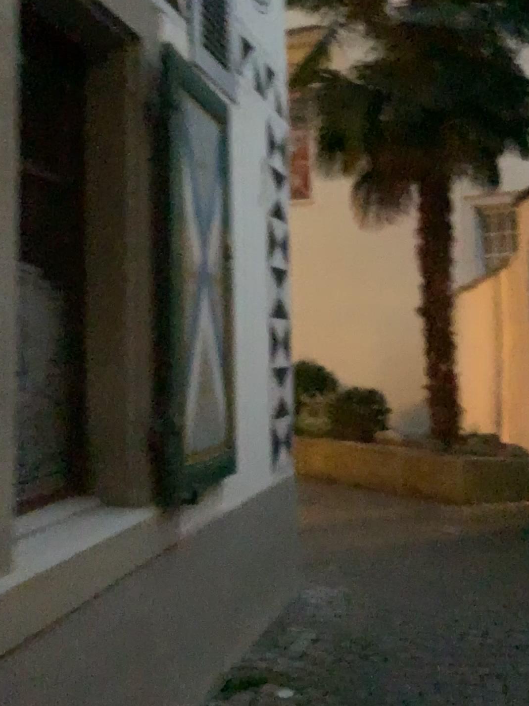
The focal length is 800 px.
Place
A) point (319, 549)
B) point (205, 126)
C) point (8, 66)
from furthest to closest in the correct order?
point (319, 549) > point (205, 126) > point (8, 66)

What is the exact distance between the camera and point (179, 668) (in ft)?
9.29

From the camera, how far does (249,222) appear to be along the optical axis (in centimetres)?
366

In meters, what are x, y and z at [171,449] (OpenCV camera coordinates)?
(-0.31, 0.32, 2.72)

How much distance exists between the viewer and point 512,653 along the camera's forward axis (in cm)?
338

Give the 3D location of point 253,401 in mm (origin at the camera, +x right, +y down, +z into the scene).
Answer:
(-53, 222, 3729)

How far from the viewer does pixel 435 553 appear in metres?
4.97

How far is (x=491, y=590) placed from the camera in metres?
4.19

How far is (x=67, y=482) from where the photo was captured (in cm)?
256

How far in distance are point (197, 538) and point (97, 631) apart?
775 millimetres

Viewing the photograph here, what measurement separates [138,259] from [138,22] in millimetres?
777

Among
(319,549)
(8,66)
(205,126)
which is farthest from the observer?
(319,549)

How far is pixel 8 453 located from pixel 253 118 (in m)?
2.42

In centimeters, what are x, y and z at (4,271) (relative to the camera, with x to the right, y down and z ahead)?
(-60, -19, 181)

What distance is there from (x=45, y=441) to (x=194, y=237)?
896 mm

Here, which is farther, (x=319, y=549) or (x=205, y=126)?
(x=319, y=549)

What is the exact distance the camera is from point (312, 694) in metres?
3.00

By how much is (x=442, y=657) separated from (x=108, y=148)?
2401 mm

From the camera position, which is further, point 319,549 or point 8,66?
point 319,549

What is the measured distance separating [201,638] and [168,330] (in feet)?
3.89

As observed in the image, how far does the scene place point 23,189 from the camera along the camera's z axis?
2.67 m

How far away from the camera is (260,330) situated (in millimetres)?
3878
